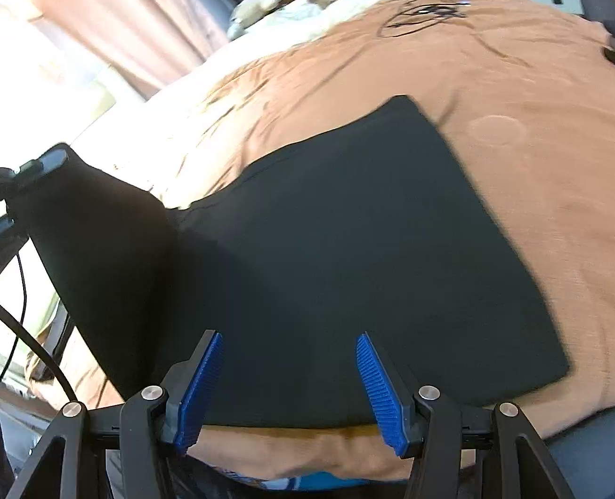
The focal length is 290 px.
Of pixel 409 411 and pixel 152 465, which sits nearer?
pixel 152 465

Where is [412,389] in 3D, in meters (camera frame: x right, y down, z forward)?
(0.032, 0.041, 0.077)

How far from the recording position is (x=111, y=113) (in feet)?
3.983

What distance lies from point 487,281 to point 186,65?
1759 mm

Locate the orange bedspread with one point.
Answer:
(552,144)

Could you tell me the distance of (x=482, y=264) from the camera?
6.55 inches

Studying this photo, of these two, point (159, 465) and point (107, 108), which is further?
point (107, 108)

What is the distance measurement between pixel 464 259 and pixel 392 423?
0.448 ft

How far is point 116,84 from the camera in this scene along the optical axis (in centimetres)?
129.8

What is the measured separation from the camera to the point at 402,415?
0.068 metres

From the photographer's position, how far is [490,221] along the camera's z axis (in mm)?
184

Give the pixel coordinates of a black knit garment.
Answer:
(365,247)

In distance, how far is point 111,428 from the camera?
2.24 inches

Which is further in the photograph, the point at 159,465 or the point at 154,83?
the point at 154,83

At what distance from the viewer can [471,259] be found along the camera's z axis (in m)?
0.172

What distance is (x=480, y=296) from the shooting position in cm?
15.6

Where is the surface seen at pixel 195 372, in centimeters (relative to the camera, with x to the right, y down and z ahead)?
(-3.5, 3.8, 8.2)

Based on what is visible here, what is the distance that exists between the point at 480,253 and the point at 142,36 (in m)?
1.871

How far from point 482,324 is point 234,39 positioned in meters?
1.651
